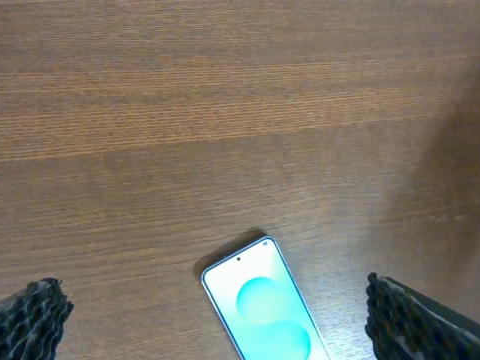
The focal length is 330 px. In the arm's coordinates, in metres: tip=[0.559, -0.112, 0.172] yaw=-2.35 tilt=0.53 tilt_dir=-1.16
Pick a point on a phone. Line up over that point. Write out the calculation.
Phone: at (249, 281)
Going straight down, the gripper lands at: (173, 228)
Error right in the picture ≈ 0.063 m
Error up in the picture ≈ -0.045 m
Picture right, in the arm's axes = (cos(yaw), sin(yaw)) = (cos(-2.35), sin(-2.35)) = (-0.703, -0.711)
Picture up, in the arm's axes = (-sin(yaw), cos(yaw)) = (0.711, -0.703)
Move = error right · picture right + error up · picture up = 0.063 · (-0.703, -0.711) + (-0.045) · (0.711, -0.703) = (-0.076, -0.013) m
New position = tip + move = (0.559, -0.112) + (-0.076, -0.013) = (0.483, -0.125) m
Distance to move = √((-0.076)² + (-0.013)²) = 0.077 m
Lined up already (within 0.02 m)? 0.077 ≥ 0.02, so no
